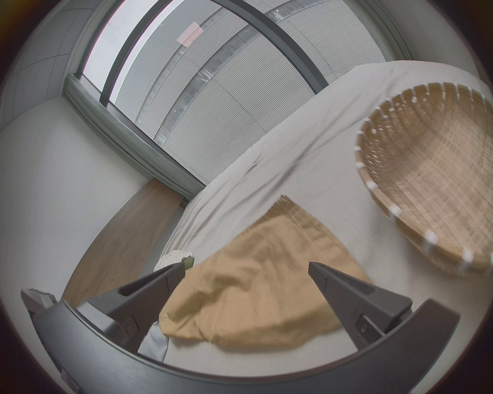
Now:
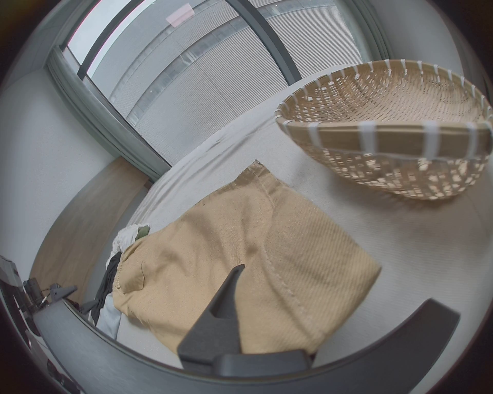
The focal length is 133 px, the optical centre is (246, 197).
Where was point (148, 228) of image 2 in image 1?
[192, 258]
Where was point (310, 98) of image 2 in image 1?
[374, 131]
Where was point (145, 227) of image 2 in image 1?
[188, 257]
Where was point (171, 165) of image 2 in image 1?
[205, 185]
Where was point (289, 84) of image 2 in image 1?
[315, 92]
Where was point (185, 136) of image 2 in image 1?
[215, 155]
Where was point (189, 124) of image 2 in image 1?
[218, 143]
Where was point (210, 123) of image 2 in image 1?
[239, 140]
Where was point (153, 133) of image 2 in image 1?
[184, 154]
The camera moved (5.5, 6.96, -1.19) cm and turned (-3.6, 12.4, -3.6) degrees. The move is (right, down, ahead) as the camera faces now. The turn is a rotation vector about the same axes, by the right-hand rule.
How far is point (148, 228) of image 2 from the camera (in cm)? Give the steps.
Same point in image 1: (192, 258)
Lens distortion: too large to triangulate
Depth ≈ 40.4 cm
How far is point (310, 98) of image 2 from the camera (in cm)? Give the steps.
Same point in image 1: (374, 131)
Lens distortion: too large to triangulate
Depth ≈ 17.6 cm
